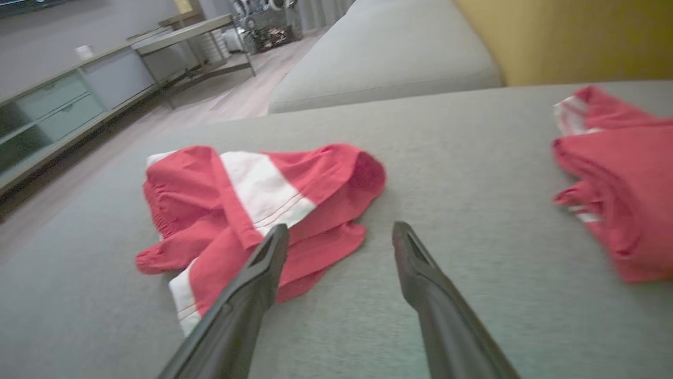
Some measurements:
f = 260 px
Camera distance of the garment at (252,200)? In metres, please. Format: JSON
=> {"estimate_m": 0.199}
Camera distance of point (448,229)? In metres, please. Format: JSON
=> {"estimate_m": 0.200}
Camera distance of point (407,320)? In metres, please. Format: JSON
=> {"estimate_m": 0.162}
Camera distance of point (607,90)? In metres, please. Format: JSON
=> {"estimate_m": 0.319}
